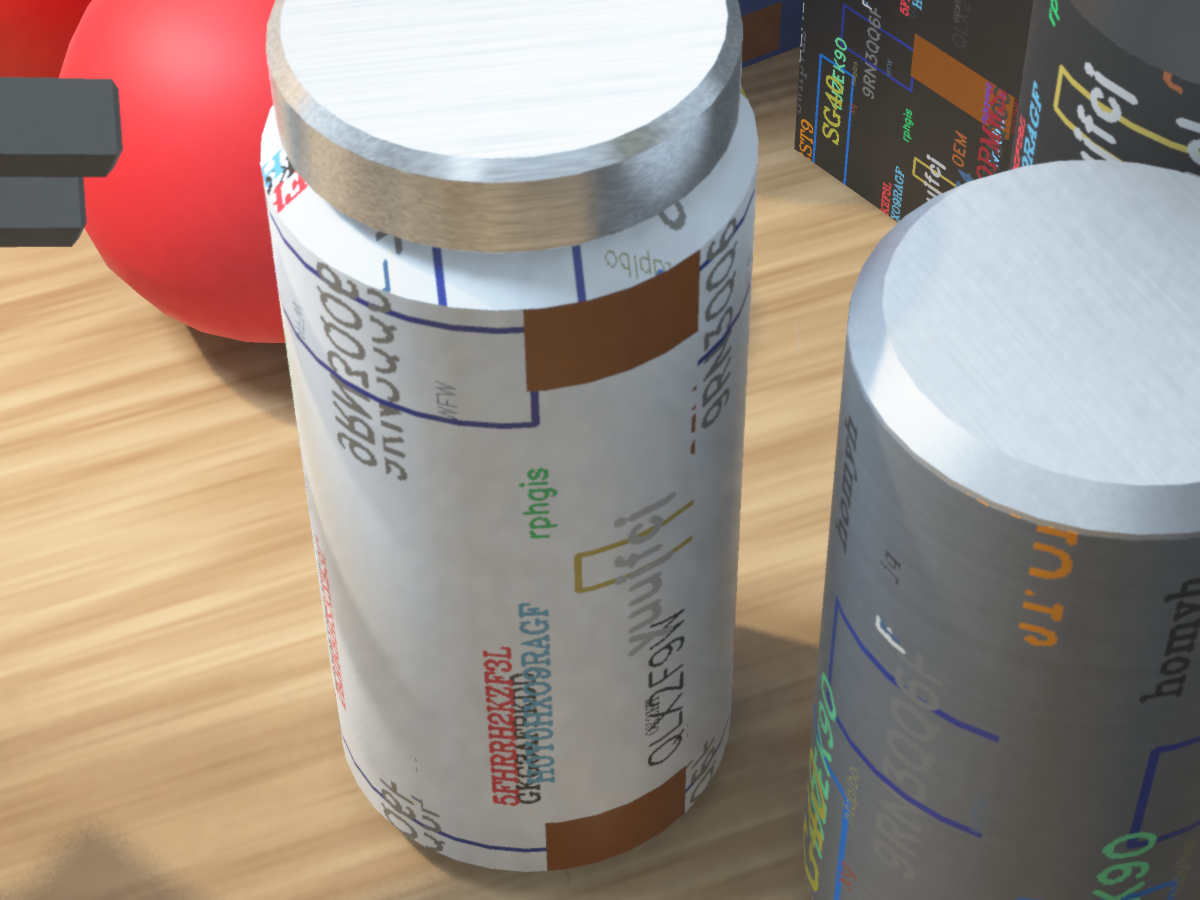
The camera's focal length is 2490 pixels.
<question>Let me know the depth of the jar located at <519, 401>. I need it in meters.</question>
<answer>about 0.313 m</answer>
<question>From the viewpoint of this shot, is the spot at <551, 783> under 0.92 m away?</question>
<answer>yes</answer>
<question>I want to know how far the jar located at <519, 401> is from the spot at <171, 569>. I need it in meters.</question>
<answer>about 0.146 m</answer>
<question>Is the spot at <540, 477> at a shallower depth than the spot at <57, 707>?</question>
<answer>yes</answer>
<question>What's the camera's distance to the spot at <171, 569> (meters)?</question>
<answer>about 0.441 m</answer>
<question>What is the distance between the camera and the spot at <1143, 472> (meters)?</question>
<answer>about 0.289 m</answer>
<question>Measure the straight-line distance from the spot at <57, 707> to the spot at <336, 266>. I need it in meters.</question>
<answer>about 0.144 m</answer>
